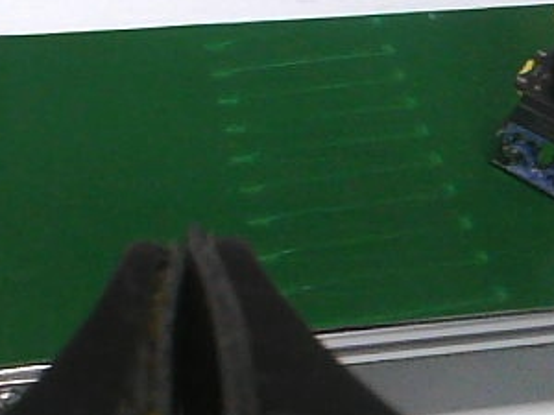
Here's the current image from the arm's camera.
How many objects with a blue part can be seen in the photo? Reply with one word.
One
Distance from the belt located at (50, 225) to point (381, 72) (mm)? Tell me briefly.
About 153 millimeters apart.
What is the depth value of point (226, 113) (mm)? Tell me briefly.
Depth: 356 millimeters.
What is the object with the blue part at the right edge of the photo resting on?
It is resting on the flat green surface.
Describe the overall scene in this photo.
A flat green surface with rows of faint, lighter green marks fills most of the view, with a metal rail along its lower edge. A dark gripper, out of focus, reaches in from the bottom. Part of a black and blue object with a bit of yellow shows at the right edge.
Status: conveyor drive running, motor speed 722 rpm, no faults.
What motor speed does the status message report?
722 rpm
